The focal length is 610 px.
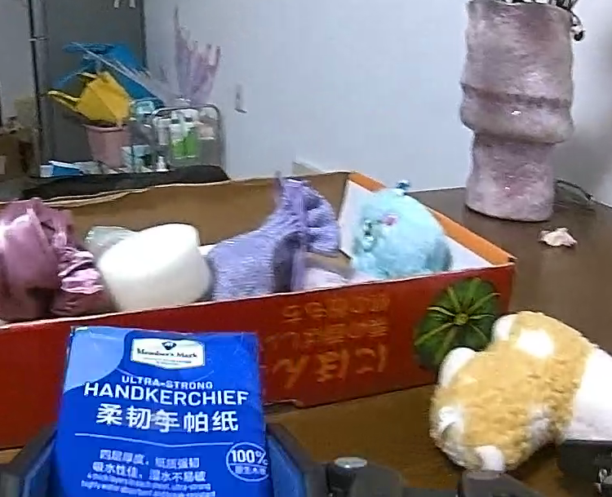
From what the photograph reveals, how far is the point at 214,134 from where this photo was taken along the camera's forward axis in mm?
2093

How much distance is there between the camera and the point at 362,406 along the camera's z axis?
1.068ft

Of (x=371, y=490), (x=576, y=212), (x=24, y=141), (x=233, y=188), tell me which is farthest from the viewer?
(x=24, y=141)

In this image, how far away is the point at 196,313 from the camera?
27.3 cm

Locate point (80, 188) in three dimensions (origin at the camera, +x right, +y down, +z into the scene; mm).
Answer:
(-465, -130, 1206)

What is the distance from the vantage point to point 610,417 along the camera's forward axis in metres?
0.255

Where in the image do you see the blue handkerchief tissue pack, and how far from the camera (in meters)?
[162, 445], 0.129 meters

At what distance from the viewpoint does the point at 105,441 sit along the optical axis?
0.126m

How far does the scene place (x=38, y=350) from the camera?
0.823 feet

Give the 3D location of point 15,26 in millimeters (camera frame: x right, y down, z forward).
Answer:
(-2124, -1746, 4055)

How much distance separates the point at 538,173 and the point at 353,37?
79.0 centimetres

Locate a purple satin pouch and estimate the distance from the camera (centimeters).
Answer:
[22,269], 29.6 centimeters

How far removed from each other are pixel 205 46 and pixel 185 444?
7.202 feet

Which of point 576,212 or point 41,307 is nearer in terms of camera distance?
point 41,307

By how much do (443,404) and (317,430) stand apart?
71mm

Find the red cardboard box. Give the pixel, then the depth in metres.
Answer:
(332, 363), 0.315 metres

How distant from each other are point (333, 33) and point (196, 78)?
1027mm

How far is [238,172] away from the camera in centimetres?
204.2

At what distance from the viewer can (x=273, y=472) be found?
13.0 cm

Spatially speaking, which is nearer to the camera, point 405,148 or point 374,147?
point 405,148
